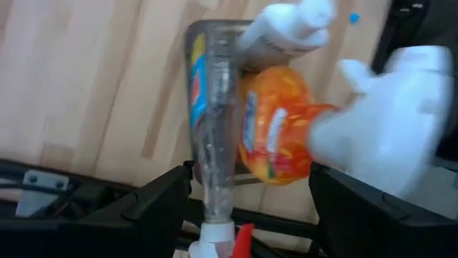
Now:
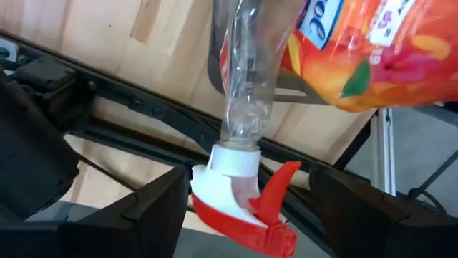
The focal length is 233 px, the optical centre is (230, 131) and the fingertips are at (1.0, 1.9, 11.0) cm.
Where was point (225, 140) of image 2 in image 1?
[209, 219]
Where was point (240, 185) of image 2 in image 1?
[222, 248]
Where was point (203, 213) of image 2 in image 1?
out of view
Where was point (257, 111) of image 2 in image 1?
[225, 195]
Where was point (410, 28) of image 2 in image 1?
[278, 144]
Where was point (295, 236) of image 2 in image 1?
out of view
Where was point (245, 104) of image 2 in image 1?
[216, 192]
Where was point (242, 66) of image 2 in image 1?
[210, 170]
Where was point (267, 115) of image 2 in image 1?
[231, 196]
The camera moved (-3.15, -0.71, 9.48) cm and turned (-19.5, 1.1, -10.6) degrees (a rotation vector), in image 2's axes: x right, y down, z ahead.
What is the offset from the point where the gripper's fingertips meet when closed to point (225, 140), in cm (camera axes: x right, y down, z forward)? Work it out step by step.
In image 1: (209, 219)
Lens distortion: small
With the camera's turn undone = (209, 219) rotated by (19.5, -1.1, 10.6) degrees = (198, 131)
Parallax in x = 198 - 225 = -27 px
Pixels from centre = 198 - 230 = -32 px
Depth = (focal length × move right - pixels from centre × move ahead) / parallax = (233 × (-3.15) - (-32) × 9.48) / (-27) = (-733.95 - (-303.36)) / (-27) = -430.59 / (-27) = 15.9 cm
Right of the camera = (x - centre x) × depth / focal length = (225 - 230) × 15.9 / 233 = -0.3 cm
Down from the camera = (y - centre y) × depth / focal length = (140 - 131) × 15.9 / 233 = 0.6 cm
From the fingertips = (right, down, depth) - fingertips = (-0.3, 0.6, 15.9) - (1.0, 1.9, 11.0) = (-1.3, -1.3, 4.9) cm
Would the fingertips close on that exact spot? no
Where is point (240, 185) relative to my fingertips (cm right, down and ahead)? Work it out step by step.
In image 1: (222, 248)
Lens distortion: small
With the camera's turn undone = (222, 248) rotated by (19.5, -1.1, 10.6) degrees = (206, 157)
Parallax in x = 206 - 240 = -34 px
Pixels from centre = 206 - 230 = -24 px
Depth = (focal length × move right - pixels from centre × move ahead) / parallax = (233 × (-3.15) - (-24) × 9.48) / (-34) = (-733.95 - (-227.52)) / (-34) = -506.43 / (-34) = 14.9 cm
Right of the camera = (x - centre x) × depth / focal length = (240 - 230) × 14.9 / 233 = 0.6 cm
Down from the camera = (y - centre y) × depth / focal length = (185 - 131) × 14.9 / 233 = 3.5 cm
From the fingertips = (right, down, depth) - fingertips = (0.6, 3.5, 14.9) - (1.0, 1.9, 11.0) = (-0.4, 1.6, 3.9) cm
Would the fingertips close on that exact spot? no
